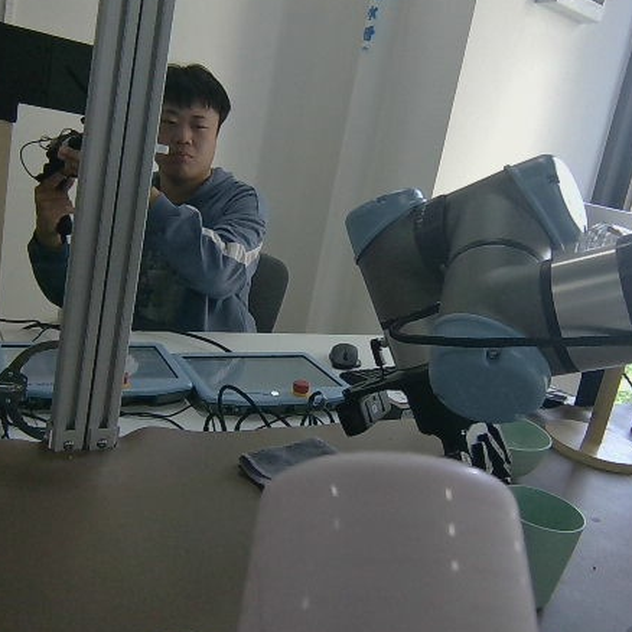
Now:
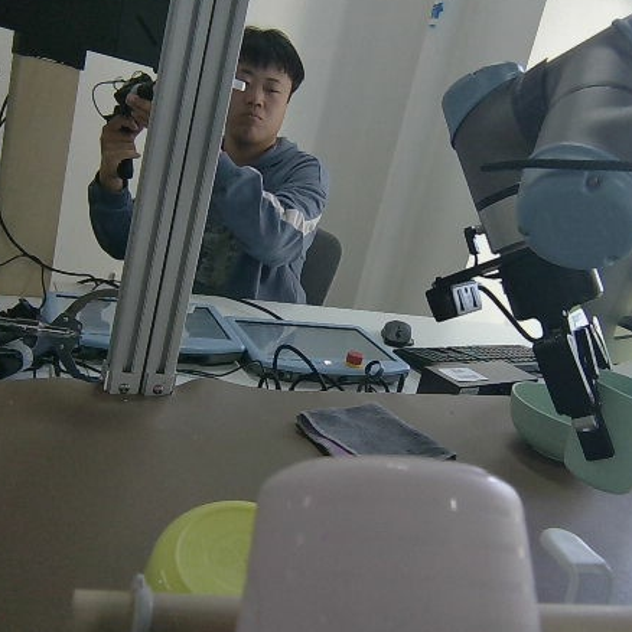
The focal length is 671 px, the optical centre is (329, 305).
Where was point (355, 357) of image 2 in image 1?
[301, 386]
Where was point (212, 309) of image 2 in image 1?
[160, 347]
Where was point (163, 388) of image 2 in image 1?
[107, 442]
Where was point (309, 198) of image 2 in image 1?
[249, 229]
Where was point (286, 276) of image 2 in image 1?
[233, 305]
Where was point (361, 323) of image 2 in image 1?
[308, 349]
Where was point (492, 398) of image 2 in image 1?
hidden
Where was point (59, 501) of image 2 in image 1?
[7, 567]
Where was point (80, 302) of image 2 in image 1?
[24, 355]
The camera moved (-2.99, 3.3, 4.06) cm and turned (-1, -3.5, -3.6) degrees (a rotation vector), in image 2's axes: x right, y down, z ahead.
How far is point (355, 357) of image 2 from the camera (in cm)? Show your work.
In image 1: (301, 386)
Lens distortion: small
Corrected for the turn = (301, 386) rotated by (1, 3.5, 3.6) degrees = (337, 373)
Disparity in x = 337 - 355 = -18 px
Pixels from centre = 337 - 329 = 8 px
Depth = (focal length · move right - pixels from centre · move ahead) / disparity = (671 · (-2.99) - 8 · 4.06) / (-18) = (-2006.29 - 32.48) / (-18) = -2038.77 / (-18) = 113.3 cm
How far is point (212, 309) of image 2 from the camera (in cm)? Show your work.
In image 1: (160, 347)
Lens distortion: small
Corrected for the turn = (160, 347) rotated by (1, 3.5, 3.6) degrees = (201, 326)
Disparity in y = 326 - 309 = 17 px
Pixels from centre = 326 - 305 = 21 px
Depth = (focal length · move down - pixels from centre · move ahead) / disparity = (671 · 3.3 - 21 · 4.06) / 17 = (2214.3 - 85.26) / 17 = 2129.04 / 17 = 125.2 cm
